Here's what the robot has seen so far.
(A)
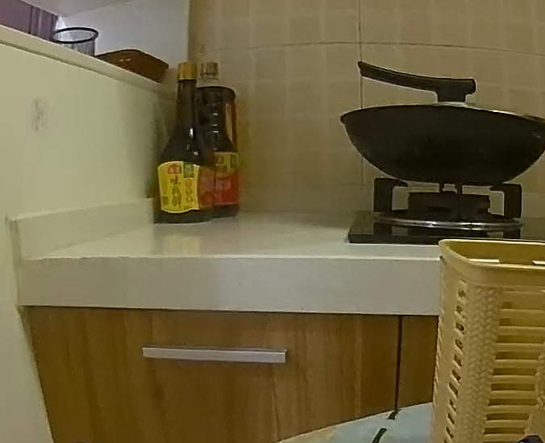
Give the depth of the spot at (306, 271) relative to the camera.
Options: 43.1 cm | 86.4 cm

43.1 cm

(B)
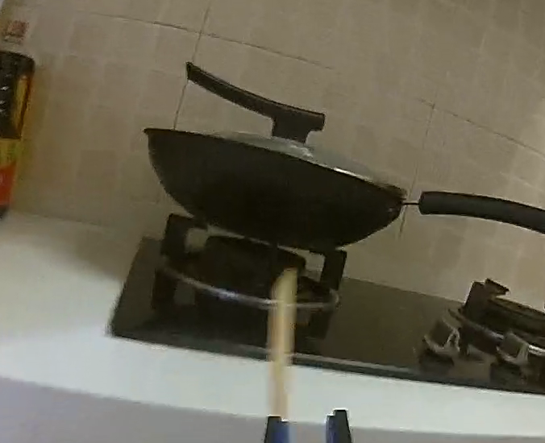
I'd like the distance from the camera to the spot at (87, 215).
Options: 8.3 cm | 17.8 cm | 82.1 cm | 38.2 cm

82.1 cm

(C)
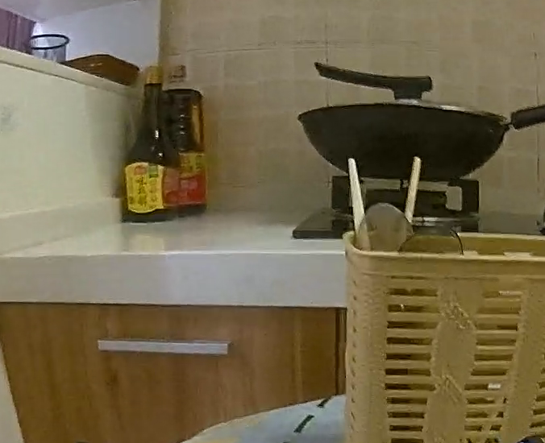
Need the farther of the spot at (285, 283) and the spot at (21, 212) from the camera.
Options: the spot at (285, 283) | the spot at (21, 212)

the spot at (21, 212)

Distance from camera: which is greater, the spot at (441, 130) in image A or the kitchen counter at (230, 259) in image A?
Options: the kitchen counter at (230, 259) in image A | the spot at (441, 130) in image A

the spot at (441, 130) in image A

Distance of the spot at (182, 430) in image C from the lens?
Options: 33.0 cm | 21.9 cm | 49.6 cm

49.6 cm

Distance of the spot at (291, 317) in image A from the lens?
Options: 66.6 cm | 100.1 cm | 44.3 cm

44.3 cm

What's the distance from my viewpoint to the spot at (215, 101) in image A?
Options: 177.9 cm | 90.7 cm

90.7 cm

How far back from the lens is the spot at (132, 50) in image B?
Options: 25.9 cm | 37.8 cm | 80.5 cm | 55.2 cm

80.5 cm

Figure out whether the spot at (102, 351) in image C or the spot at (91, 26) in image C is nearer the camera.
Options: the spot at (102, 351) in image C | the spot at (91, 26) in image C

the spot at (102, 351) in image C

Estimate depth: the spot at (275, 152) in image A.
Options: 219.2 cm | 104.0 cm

104.0 cm

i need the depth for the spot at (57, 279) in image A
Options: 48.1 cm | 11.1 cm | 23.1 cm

48.1 cm

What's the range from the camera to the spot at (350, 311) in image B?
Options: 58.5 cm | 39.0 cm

58.5 cm

